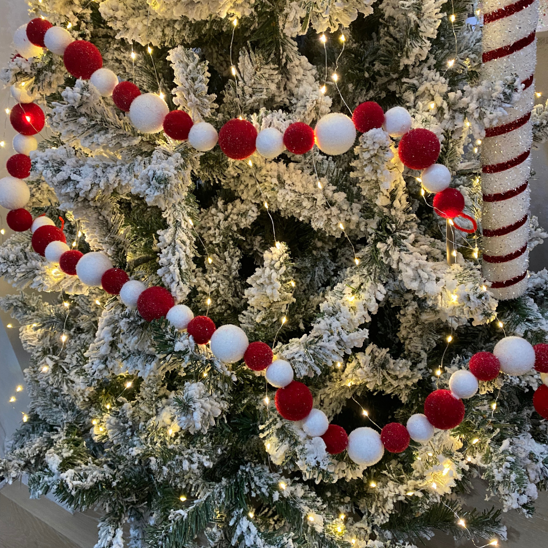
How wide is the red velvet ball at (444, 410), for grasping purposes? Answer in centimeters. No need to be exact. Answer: It's about 4 cm across.
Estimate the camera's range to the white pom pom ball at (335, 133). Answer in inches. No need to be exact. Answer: Close to 23 in.
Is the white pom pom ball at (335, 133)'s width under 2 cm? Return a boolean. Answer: False
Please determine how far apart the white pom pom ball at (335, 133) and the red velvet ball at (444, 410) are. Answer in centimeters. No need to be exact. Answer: Approximately 28 cm.
